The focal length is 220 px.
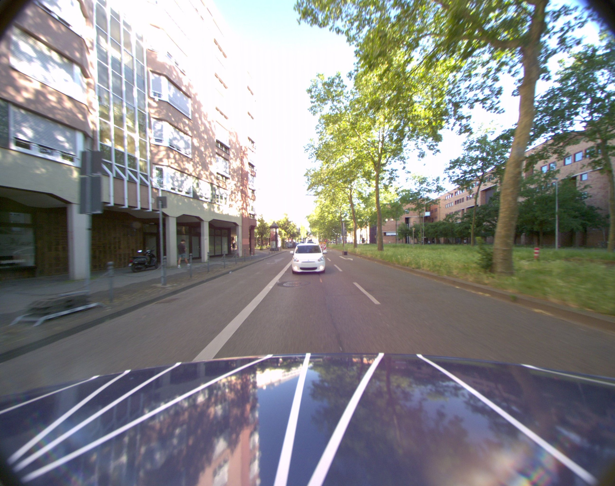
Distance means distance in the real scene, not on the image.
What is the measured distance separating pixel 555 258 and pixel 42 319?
2232 centimetres

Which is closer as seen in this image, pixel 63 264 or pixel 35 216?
pixel 35 216

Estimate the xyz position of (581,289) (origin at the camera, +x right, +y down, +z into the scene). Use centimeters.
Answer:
(681, 109, 539)

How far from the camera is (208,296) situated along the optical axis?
23.3ft

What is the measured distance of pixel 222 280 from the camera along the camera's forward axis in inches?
399

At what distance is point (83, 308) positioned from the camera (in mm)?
4835

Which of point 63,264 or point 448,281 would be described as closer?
point 448,281

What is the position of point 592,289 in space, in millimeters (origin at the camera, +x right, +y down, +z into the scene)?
(6675, 1024, 5074)

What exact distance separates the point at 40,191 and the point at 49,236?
3281 millimetres

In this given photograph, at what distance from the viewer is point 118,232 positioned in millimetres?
12592

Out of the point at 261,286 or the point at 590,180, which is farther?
the point at 590,180

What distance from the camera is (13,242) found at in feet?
28.5

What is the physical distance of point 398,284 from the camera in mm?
8025

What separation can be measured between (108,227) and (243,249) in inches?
426

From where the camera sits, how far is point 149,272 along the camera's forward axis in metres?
12.1

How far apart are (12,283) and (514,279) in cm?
1879

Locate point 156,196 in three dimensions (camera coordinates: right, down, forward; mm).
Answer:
(-8620, -2781, 12271)

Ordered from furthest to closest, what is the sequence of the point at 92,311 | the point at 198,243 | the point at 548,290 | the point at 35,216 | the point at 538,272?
the point at 198,243, the point at 35,216, the point at 538,272, the point at 548,290, the point at 92,311

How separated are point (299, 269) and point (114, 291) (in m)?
6.86

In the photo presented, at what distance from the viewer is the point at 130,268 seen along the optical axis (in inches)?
424

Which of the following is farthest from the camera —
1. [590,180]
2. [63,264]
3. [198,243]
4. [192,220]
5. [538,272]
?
[590,180]

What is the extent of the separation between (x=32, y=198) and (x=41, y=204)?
58 cm

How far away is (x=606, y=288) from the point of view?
5262 mm
